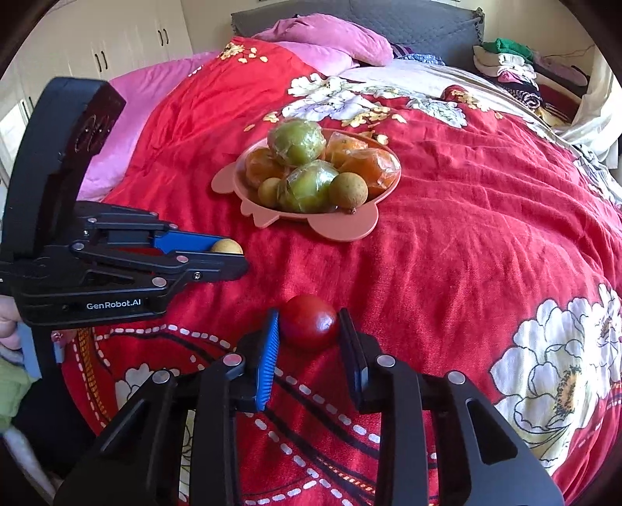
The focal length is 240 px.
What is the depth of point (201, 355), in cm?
12.1
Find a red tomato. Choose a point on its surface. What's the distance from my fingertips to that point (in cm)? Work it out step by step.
Where the fingertips would meet: at (310, 321), depth ≈ 12.9 cm
Red tomato: at (309, 321), depth ≈ 10.8 cm
Forward = object depth - fingertip depth = 10.8 - 12.9 = -2.1 cm
Right of the fingertips ≈ 0.0 cm
Down from the fingertips ≈ -0.6 cm
Total distance = √(forward² + right² + down²) = √((-2.1)² + 0.0² + (-0.6)²) = 2.2 cm
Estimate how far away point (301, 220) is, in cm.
16.3
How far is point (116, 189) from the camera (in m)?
0.287
